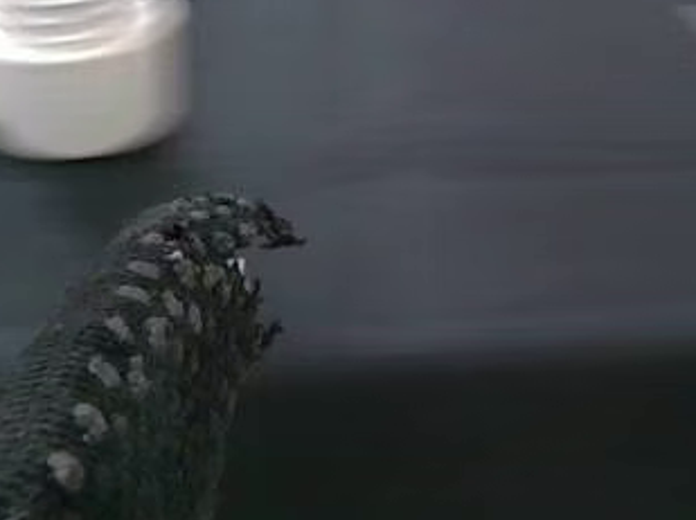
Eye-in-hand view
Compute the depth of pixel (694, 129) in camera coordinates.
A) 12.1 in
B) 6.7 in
A

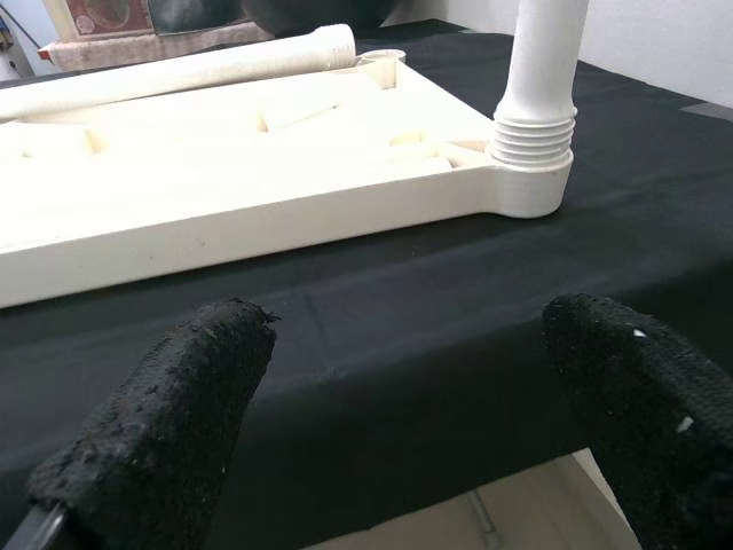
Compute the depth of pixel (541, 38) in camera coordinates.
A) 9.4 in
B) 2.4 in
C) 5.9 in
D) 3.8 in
A

